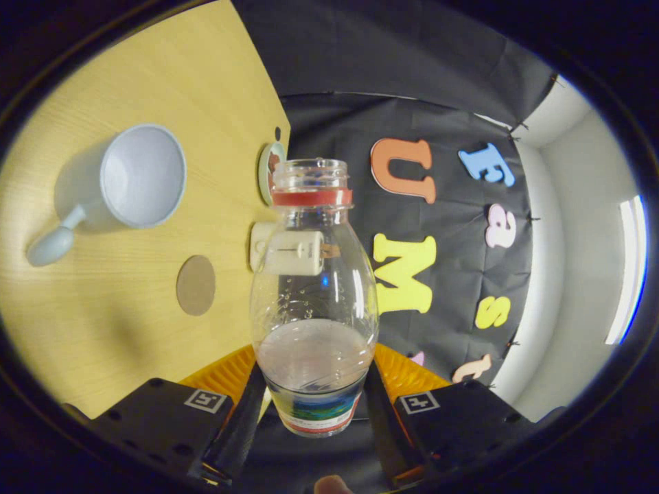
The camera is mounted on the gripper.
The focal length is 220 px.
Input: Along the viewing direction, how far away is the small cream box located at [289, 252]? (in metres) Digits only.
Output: 0.089
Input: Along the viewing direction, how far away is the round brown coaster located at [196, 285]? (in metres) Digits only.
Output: 0.337
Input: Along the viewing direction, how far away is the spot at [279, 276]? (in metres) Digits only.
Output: 0.089
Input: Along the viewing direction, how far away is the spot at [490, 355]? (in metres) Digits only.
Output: 0.914
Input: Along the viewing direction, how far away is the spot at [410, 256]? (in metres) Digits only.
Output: 0.876
